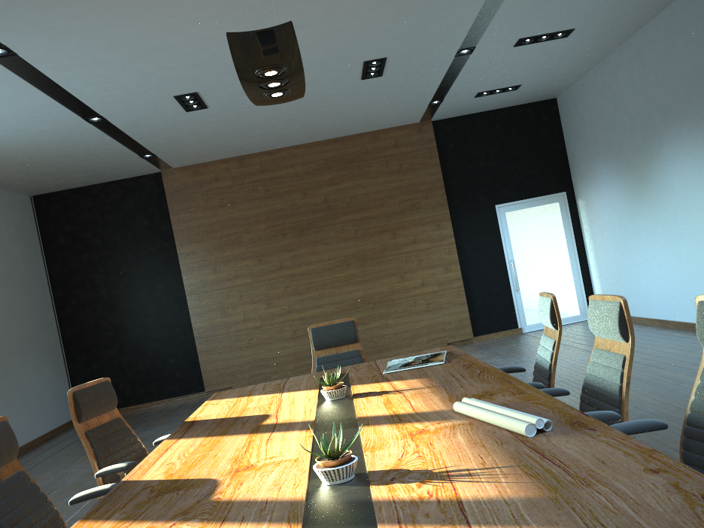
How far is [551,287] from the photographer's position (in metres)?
11.0

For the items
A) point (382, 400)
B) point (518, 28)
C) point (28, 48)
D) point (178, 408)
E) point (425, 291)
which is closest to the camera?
point (382, 400)

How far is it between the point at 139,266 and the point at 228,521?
30.9 ft

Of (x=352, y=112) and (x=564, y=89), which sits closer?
(x=352, y=112)

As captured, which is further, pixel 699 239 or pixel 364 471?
pixel 699 239

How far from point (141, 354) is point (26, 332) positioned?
176 cm

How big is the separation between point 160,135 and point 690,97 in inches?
248

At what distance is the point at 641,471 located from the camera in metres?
1.66

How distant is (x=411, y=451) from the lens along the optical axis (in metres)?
2.27

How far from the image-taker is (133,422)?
9.61 m

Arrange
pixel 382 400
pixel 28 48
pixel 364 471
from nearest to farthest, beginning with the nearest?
1. pixel 364 471
2. pixel 382 400
3. pixel 28 48

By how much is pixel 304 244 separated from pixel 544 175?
4.12m

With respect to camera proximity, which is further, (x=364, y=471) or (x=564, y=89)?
(x=564, y=89)

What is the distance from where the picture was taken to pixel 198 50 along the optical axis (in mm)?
6119

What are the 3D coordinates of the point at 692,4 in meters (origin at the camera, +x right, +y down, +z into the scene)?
(3.54, -2.69, 6.99)

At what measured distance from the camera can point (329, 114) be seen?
9301 mm

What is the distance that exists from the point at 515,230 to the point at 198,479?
9.26m

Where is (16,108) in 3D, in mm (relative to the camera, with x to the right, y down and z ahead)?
(-3316, -1531, 6698)

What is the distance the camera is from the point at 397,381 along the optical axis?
377 cm

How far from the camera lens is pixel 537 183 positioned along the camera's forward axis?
11021mm

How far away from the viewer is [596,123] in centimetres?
976

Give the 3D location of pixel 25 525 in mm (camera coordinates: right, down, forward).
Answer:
(-1368, 1095, 2769)

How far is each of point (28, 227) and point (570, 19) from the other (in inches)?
327
